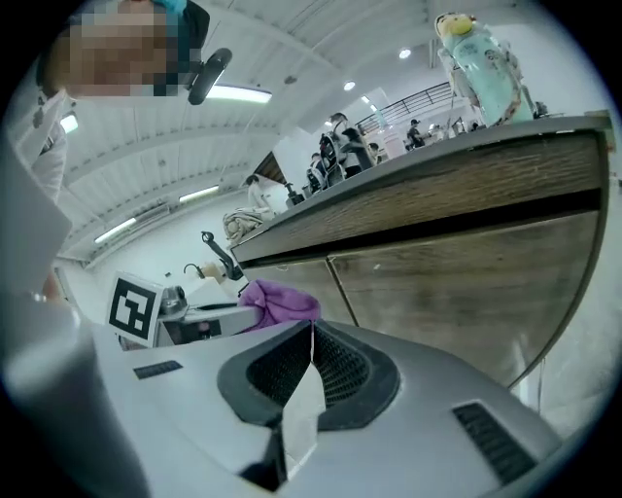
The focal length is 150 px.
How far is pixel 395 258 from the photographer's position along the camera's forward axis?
6.50 inches

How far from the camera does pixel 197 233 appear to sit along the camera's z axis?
3.926m

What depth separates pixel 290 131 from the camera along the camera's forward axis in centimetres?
283.7

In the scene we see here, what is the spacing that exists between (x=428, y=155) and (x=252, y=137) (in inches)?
158.52

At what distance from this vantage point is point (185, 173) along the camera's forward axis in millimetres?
2626

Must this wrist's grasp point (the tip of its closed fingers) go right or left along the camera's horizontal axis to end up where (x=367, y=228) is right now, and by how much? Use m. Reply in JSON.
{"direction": "right", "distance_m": 0.072}

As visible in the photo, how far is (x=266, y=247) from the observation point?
316mm

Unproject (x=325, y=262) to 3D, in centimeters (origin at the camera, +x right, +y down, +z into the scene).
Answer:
(2.2, 2.1, 23.9)

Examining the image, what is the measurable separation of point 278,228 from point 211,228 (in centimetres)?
512.1

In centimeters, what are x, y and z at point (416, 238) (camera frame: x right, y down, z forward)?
(11.5, -1.2, 14.2)

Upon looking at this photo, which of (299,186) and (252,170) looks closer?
(299,186)

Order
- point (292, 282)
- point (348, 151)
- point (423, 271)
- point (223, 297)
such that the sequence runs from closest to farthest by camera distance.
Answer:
point (423, 271), point (292, 282), point (348, 151), point (223, 297)

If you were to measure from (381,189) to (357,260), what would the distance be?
0.101 m

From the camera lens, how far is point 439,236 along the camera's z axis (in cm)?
12.4

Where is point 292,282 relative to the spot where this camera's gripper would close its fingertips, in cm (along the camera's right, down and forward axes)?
(-3.8, 2.3, 22.5)

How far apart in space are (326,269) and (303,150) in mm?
3476

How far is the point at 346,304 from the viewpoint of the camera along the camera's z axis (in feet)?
0.857

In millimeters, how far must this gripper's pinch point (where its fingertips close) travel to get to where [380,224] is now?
124

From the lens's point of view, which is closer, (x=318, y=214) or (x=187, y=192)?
(x=318, y=214)

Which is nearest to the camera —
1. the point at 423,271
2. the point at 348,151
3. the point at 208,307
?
the point at 423,271

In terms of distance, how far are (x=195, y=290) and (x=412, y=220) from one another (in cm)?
181.5

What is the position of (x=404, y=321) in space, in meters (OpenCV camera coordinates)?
(0.149, 0.115, 0.199)

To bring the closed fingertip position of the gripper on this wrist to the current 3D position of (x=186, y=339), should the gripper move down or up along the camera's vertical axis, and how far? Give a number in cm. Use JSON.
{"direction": "down", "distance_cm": 4.8}

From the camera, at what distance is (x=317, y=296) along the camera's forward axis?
30.0 cm

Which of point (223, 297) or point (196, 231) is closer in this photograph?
point (223, 297)

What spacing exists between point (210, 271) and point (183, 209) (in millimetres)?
2160

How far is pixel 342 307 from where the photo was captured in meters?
0.271
